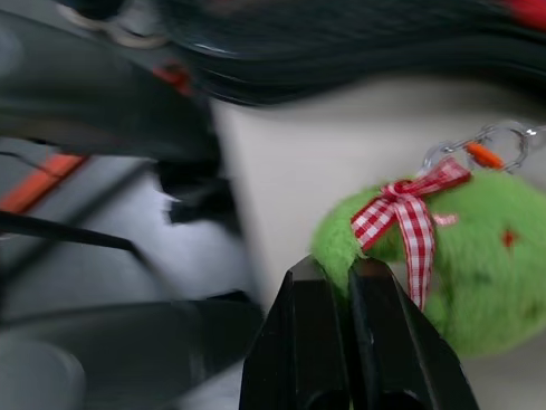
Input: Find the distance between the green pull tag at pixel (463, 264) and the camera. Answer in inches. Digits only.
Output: 3.4
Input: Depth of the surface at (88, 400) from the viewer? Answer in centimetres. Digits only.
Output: 26.0
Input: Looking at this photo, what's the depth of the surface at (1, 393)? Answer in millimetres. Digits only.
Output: 236
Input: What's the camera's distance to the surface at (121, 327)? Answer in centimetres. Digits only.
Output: 29.9
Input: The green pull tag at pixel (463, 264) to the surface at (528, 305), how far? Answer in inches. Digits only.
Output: 0.7
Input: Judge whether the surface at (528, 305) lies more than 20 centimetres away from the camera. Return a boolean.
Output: False
